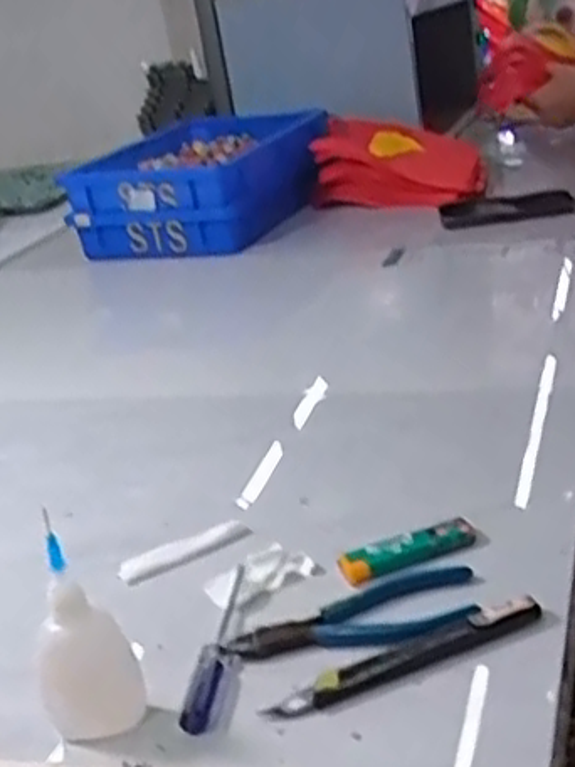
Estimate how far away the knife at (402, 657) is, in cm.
47.9
